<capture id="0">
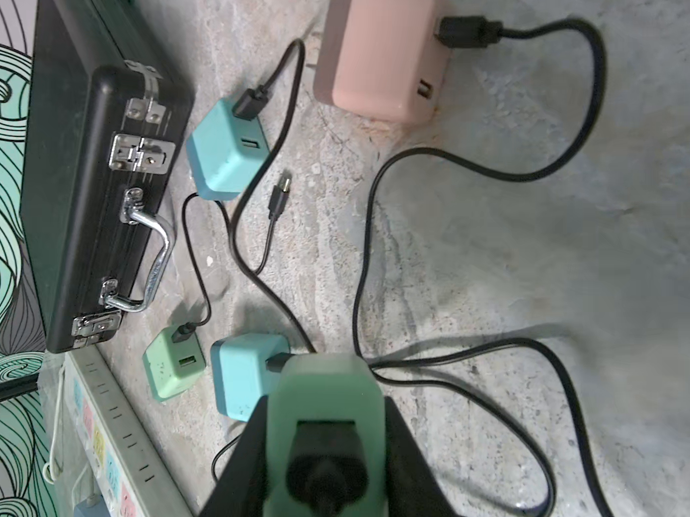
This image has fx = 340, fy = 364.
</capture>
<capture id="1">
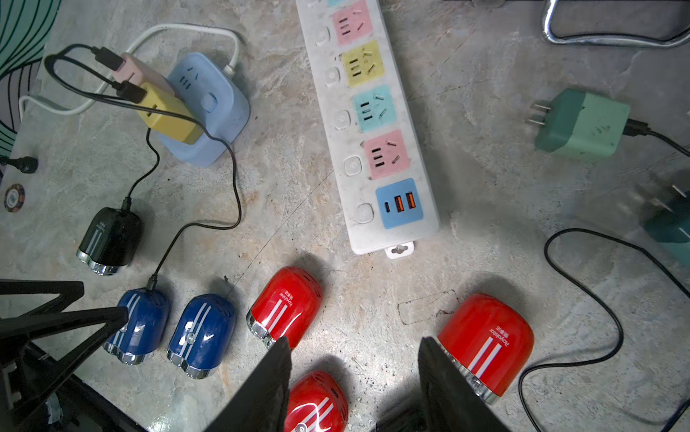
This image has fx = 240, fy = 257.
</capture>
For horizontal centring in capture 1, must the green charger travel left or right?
left

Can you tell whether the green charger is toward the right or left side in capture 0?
left

